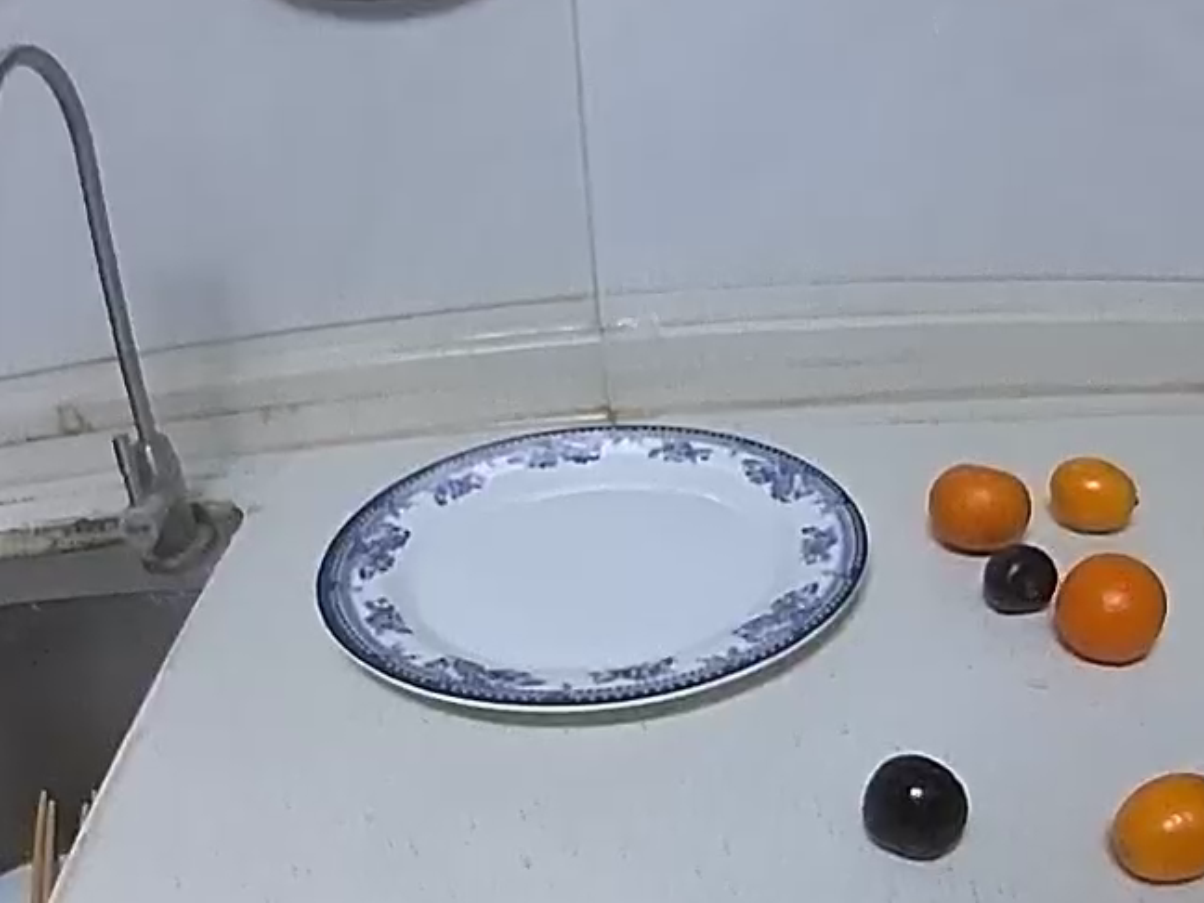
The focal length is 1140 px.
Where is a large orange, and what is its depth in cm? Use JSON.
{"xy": [1106, 612], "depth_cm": 37.0}
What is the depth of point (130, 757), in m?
0.358
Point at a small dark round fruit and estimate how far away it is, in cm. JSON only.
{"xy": [911, 796], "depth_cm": 30.5}
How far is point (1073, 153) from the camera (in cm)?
53.0
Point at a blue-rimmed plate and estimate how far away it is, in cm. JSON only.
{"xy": [580, 569], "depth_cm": 44.5}
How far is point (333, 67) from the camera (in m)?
0.481
